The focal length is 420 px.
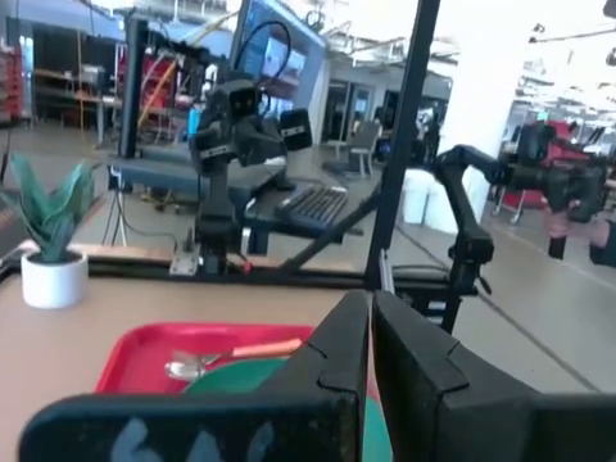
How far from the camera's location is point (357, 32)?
15.276 feet

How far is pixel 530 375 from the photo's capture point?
7.172 feet

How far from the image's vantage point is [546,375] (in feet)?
7.233

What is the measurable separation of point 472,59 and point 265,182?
132.63 inches

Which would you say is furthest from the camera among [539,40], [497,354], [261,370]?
[539,40]

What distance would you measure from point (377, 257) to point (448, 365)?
896mm

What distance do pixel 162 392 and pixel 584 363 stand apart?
2.605 m

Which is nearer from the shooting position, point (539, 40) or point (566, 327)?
point (566, 327)

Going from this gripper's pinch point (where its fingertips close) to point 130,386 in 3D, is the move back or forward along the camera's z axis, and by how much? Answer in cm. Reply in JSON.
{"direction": "forward", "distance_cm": 46.3}

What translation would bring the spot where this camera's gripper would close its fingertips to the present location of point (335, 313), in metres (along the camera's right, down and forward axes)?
(-0.011, -0.003, -0.021)

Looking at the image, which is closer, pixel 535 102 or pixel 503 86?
pixel 503 86

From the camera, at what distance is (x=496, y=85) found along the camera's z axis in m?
3.944

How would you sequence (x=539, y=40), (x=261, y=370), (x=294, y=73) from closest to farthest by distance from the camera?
(x=261, y=370) → (x=294, y=73) → (x=539, y=40)

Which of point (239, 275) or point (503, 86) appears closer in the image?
point (239, 275)

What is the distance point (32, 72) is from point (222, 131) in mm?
5408

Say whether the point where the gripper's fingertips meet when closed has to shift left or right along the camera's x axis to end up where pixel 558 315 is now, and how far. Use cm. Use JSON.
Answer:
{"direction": "right", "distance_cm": 182.4}

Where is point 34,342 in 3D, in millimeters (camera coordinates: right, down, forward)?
(-404, 164, 632)

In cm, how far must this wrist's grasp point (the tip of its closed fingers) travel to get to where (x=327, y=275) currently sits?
88.4

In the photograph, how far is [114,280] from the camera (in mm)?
843

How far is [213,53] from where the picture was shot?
4.458 feet

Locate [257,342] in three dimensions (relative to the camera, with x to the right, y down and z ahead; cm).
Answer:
(-8.5, 18.7, 70.4)

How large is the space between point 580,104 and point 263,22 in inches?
189.42

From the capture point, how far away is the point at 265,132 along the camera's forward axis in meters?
0.606

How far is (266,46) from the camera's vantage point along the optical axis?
1221 millimetres

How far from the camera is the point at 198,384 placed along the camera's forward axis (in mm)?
516

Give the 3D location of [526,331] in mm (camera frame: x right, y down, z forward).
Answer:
(1426, 657, 2610)

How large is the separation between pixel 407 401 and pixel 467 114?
4453 millimetres
